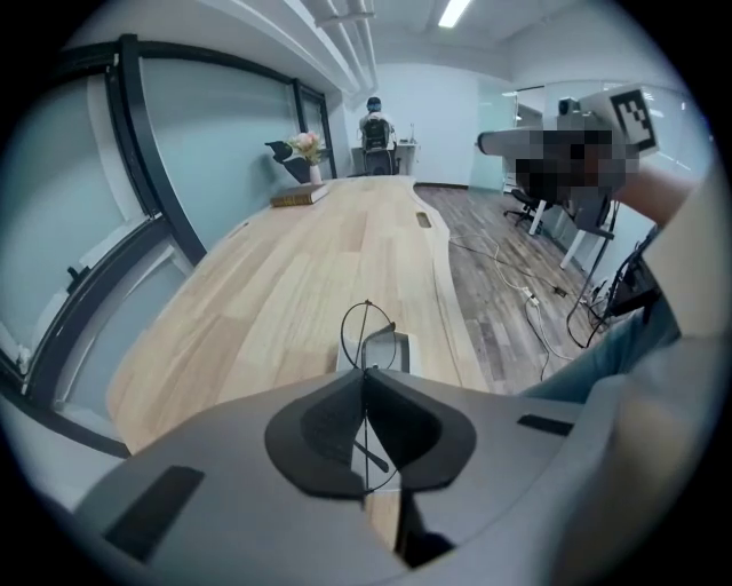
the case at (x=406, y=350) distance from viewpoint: 198 mm
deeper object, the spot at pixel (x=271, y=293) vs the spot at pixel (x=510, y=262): the spot at pixel (x=510, y=262)
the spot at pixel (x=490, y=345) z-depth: 858 mm
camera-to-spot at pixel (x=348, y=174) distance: 2414 mm
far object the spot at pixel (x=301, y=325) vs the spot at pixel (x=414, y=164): the spot at pixel (x=414, y=164)
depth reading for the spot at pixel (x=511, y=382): 681 mm
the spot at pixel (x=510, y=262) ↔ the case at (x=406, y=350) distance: 1809 mm
